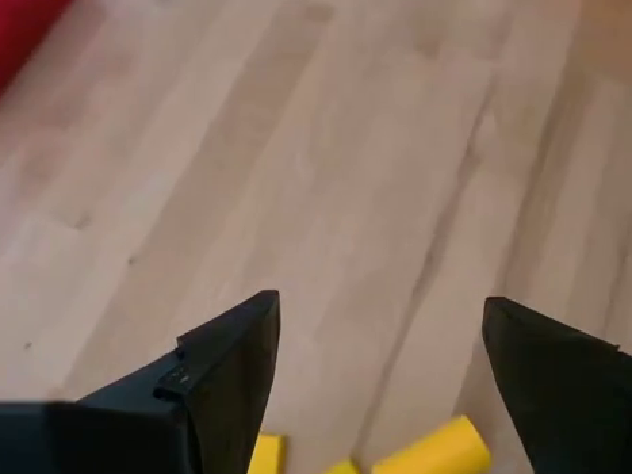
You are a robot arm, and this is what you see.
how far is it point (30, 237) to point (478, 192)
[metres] 0.322
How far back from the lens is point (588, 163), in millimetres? 294
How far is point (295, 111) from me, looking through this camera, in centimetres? 33.9
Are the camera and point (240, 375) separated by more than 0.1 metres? No
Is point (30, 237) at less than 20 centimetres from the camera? No
